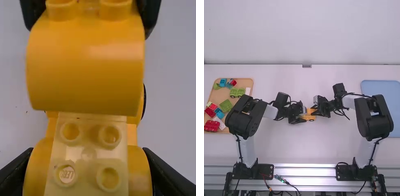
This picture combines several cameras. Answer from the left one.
Given the wrist camera frame, should the end effector be moved up or down to point directly at the pale-topped yellow block at pixel 87,154?
Up.

Looking at this photo, what's the depth of the pale-topped yellow block at pixel 87,154 in cm?
6.4 centimetres.

